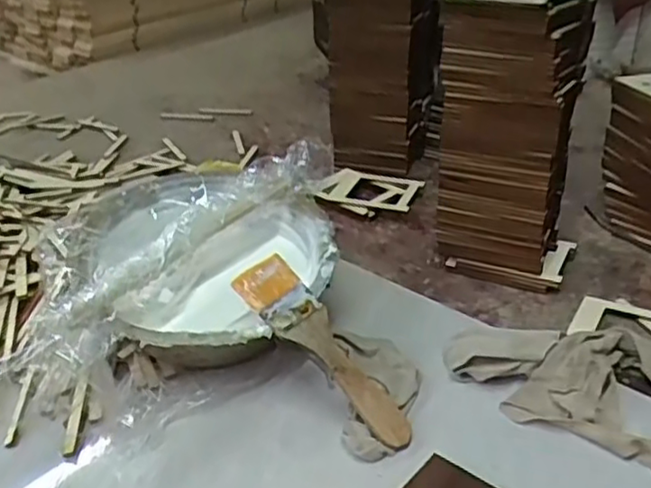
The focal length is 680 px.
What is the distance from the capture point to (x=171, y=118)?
0.98m

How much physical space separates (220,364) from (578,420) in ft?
0.81

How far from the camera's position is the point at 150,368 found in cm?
49.4

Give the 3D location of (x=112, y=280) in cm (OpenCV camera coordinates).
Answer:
(-14.1, 2.4, 44.8)

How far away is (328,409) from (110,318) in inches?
6.23

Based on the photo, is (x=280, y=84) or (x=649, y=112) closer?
(x=649, y=112)

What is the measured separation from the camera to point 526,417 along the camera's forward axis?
44.1 cm

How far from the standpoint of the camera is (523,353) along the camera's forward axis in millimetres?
471

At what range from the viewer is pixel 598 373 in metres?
0.45

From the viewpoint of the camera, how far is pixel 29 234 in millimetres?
616

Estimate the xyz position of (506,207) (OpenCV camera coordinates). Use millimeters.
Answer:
(151, -30, 565)

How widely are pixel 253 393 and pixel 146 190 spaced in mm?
198

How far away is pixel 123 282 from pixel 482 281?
314mm

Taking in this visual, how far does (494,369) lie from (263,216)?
23.2 centimetres

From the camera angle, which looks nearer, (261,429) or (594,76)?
(261,429)

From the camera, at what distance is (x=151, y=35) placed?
132.2cm

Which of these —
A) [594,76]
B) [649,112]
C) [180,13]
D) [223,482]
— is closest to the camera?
[223,482]

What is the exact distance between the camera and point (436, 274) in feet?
2.04

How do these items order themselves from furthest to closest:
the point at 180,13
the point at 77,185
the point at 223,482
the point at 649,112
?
1. the point at 180,13
2. the point at 77,185
3. the point at 649,112
4. the point at 223,482

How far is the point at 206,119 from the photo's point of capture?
3.243 feet

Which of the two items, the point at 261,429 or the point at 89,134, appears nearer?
the point at 261,429

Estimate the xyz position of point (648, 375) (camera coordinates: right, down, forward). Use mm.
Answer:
(230, 93, 481)

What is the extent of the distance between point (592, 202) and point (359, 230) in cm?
28.3
